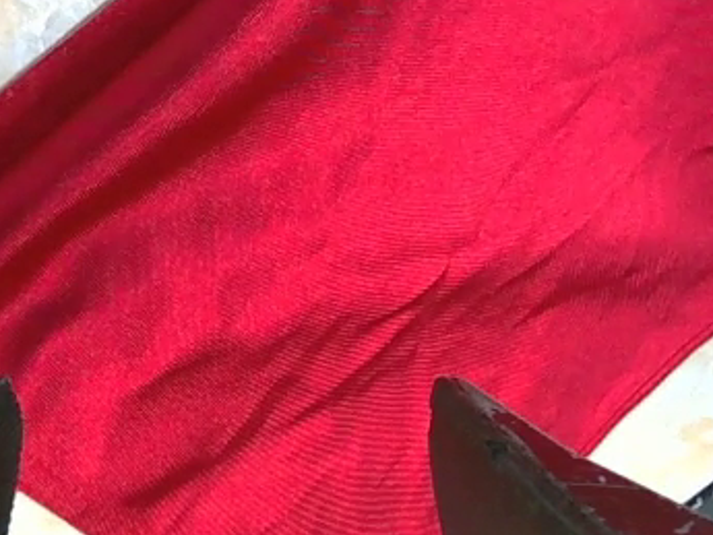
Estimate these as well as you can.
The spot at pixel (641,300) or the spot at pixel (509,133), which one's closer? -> The spot at pixel (509,133).
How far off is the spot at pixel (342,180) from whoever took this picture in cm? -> 21.1 cm.
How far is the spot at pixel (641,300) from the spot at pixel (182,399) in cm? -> 17.9 cm.
